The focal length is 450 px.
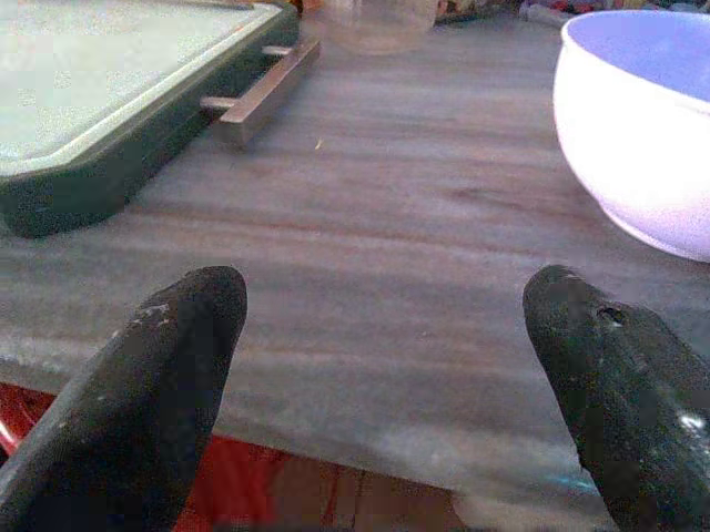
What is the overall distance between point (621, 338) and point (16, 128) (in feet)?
0.678

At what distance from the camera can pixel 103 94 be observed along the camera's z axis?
0.195 meters

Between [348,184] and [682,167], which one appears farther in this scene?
[348,184]

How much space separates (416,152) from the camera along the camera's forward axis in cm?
21.2

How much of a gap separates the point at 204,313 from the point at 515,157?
0.593 feet

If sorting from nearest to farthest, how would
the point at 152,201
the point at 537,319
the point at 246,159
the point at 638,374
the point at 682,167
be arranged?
the point at 638,374, the point at 537,319, the point at 682,167, the point at 152,201, the point at 246,159

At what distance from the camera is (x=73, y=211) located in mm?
153

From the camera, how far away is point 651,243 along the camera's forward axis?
17.0 cm

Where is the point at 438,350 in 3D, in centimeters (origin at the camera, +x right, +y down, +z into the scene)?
(2.3, 2.5, 12.7)

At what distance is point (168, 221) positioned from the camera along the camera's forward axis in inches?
6.41

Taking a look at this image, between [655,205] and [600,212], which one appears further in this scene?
[600,212]

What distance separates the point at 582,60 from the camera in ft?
0.456

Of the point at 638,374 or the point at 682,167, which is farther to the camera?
the point at 682,167

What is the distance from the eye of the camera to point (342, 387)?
0.383ft

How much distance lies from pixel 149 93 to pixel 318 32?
0.188m

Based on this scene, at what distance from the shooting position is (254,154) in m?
0.202

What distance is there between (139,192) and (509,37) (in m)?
0.339

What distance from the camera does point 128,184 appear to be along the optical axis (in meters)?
0.169

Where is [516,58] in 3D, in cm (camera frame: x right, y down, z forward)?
(11.9, -15.4, 33.6)

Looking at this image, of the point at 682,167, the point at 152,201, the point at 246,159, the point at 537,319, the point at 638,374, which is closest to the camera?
the point at 638,374

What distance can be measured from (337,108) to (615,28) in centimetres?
13.4

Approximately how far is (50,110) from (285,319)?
5.48 inches

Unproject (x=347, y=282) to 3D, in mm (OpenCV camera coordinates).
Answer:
(-4, 6, 145)
